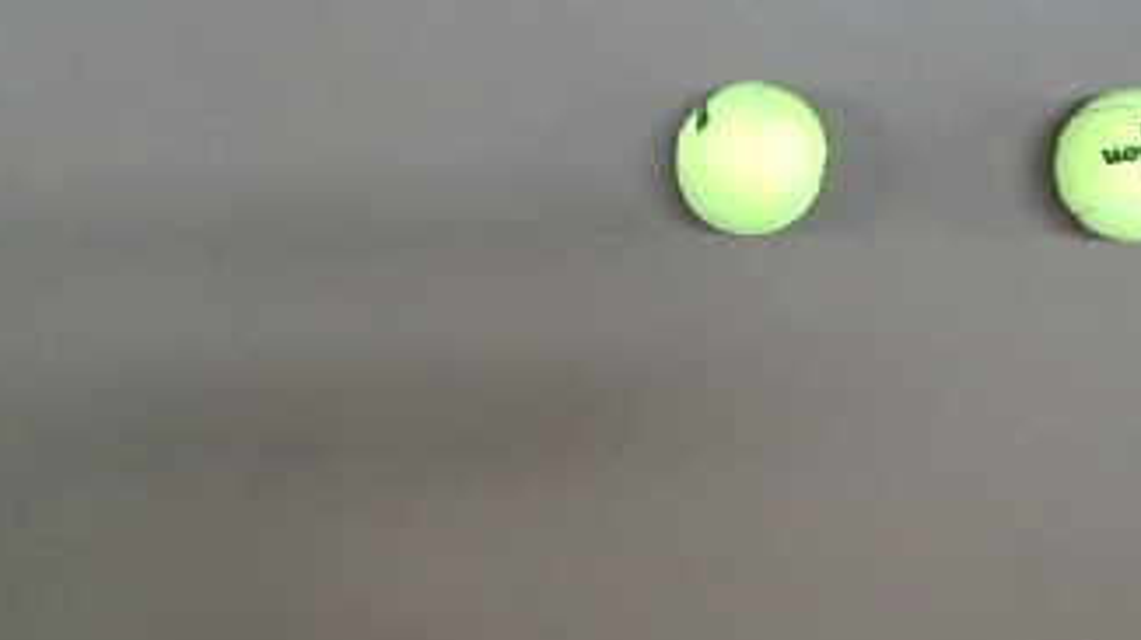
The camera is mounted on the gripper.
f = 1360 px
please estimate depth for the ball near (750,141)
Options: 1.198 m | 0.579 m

0.579 m

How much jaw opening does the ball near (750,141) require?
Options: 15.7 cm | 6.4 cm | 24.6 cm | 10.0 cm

6.4 cm

